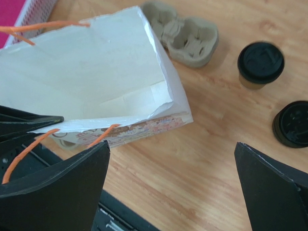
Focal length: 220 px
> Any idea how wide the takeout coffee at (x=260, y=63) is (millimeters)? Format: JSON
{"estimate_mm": 87}
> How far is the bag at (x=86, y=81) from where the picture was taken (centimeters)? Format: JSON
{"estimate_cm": 37.3}
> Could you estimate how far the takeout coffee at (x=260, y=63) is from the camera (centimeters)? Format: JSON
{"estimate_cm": 42.1}
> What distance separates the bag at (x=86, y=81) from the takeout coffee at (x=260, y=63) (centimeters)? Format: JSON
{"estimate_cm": 32.5}
